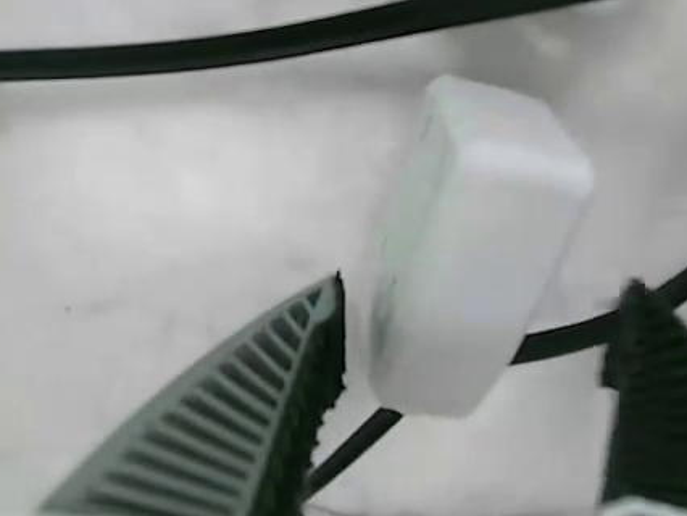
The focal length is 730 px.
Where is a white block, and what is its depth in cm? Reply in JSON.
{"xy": [484, 186], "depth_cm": 8.9}
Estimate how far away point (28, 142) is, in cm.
11.3
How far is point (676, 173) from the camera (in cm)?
11.6
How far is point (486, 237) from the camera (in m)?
0.092
